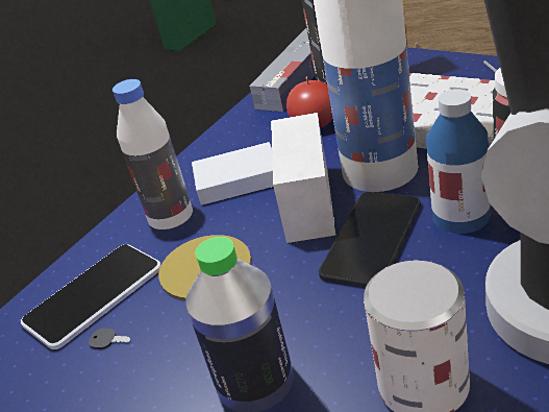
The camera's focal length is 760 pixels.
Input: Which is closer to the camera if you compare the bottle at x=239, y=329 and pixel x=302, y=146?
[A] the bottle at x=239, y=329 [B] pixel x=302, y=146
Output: [A]
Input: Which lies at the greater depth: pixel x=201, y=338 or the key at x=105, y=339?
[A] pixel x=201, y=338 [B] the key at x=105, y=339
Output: [B]
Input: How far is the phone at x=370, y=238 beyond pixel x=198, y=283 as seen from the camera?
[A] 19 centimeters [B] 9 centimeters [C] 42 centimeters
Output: [A]
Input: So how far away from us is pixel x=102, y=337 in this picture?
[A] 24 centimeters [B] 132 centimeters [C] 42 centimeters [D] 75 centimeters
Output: [D]
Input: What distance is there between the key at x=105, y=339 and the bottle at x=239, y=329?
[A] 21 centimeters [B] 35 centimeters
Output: [A]
